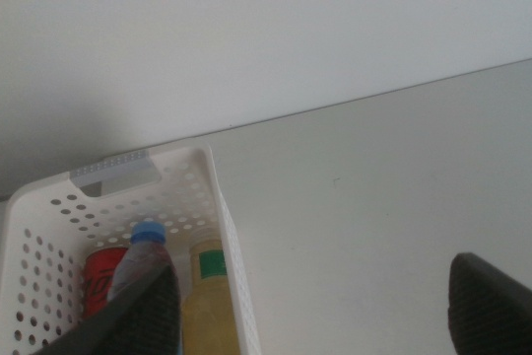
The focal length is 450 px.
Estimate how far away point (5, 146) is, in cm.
51.7
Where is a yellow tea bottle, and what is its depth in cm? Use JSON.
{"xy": [210, 295], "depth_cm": 40.3}
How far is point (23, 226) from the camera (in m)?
0.372
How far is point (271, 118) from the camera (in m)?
0.576
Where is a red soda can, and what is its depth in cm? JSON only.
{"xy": [104, 273], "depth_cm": 42.4}
